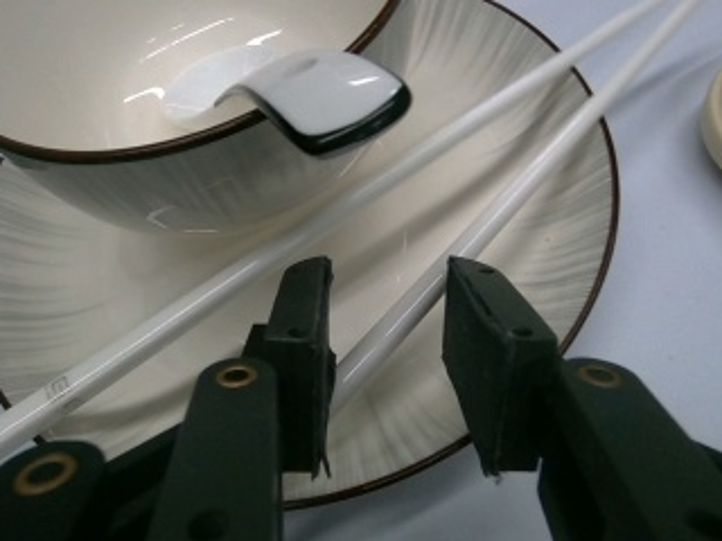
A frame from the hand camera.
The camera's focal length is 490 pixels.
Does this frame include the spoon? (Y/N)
Y

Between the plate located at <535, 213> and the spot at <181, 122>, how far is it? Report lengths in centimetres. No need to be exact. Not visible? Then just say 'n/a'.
My estimate is 11 cm.

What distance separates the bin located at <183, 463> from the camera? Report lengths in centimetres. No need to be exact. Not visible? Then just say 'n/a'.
n/a

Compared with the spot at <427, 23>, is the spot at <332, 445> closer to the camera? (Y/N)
Y

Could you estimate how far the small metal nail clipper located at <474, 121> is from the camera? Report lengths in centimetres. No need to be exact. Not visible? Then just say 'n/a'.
n/a

